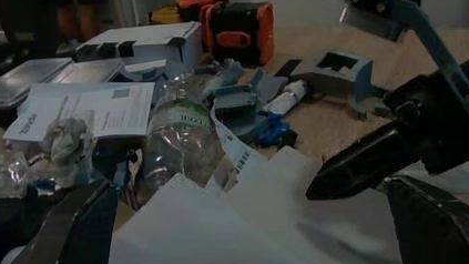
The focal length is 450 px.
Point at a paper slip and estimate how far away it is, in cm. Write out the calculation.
Location: (115, 108)
Opposite edges: (18, 113), (148, 111)
Apparent size = sqrt((148 - 18)^2 + (113 - 111)^2) = 130 px
Actual size ≈ 13.5 cm
Depth = focal length * actual size / apparent size = 450 * 13.5 / 130 = 46.7 cm
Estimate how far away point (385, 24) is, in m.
0.273
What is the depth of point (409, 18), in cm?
26.5
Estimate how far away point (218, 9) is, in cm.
64.6
